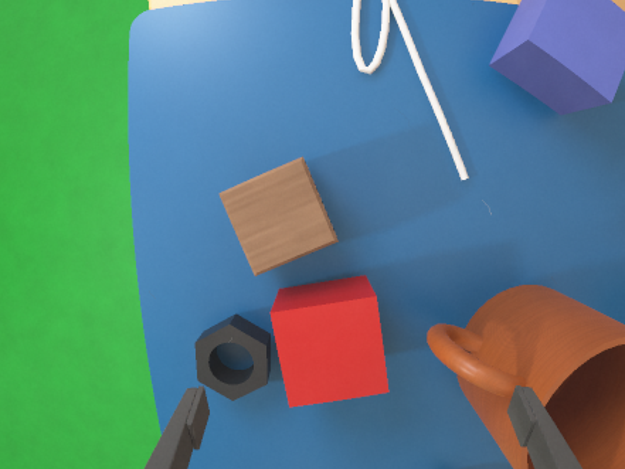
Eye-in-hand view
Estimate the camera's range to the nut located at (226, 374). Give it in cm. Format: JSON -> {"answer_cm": 24.2}
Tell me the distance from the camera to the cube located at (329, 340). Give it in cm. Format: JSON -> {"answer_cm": 20.0}
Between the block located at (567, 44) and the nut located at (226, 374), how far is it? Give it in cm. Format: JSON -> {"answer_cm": 24.7}
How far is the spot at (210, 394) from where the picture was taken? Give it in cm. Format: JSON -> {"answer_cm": 25.4}
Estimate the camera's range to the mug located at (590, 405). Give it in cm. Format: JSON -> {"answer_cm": 21.6}
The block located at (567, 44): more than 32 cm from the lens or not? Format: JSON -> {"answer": false}
